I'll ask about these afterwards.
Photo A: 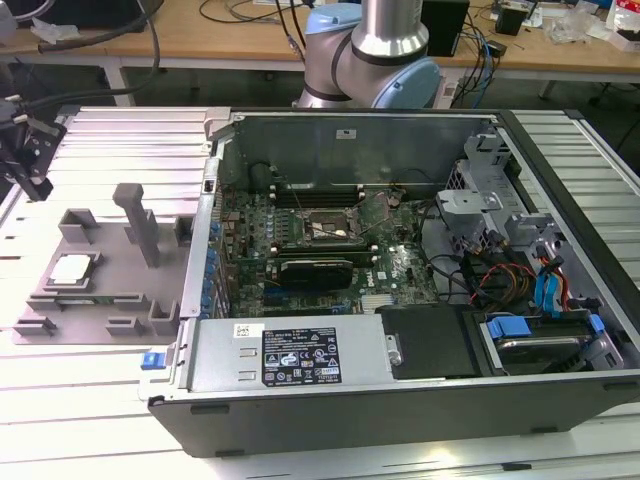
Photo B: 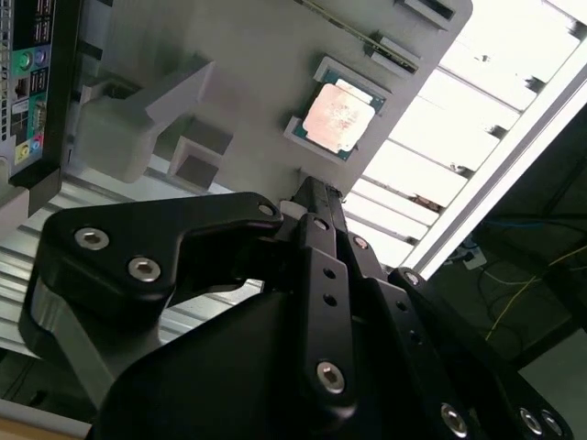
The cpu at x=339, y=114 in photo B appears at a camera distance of 263 mm.
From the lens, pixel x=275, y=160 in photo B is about 301 mm away.
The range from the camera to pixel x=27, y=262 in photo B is 384 mm.
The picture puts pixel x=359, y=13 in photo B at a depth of 241 mm.
